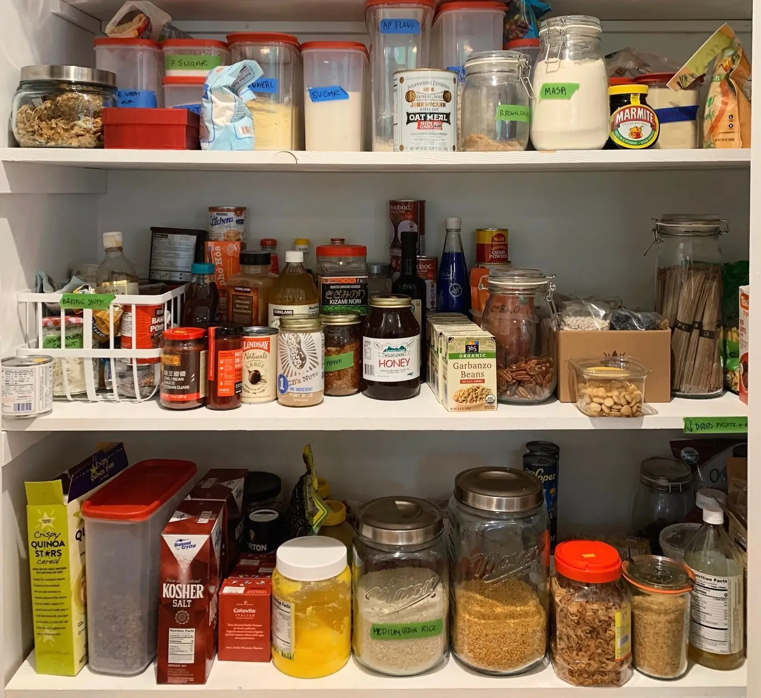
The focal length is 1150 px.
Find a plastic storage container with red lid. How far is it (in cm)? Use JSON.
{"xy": [128, 561], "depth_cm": 157.8}
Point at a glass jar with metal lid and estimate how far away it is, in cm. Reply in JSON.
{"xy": [499, 569], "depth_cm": 162.4}
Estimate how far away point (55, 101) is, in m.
1.553
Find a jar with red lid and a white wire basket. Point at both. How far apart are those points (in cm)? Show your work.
Jar with red lid: at (590, 615), depth ≈ 154.8 cm
White wire basket: at (103, 357), depth ≈ 160.2 cm
Difference in the image plane ≈ 75.3 cm
Depth difference = 160.2 - 154.8 = 5.4 cm
Straight-line distance = √(difference in the image plane² + depth difference²) = √(75.3² + 5.4²) = 75.5 cm
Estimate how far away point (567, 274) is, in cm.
186.0
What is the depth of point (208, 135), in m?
1.562
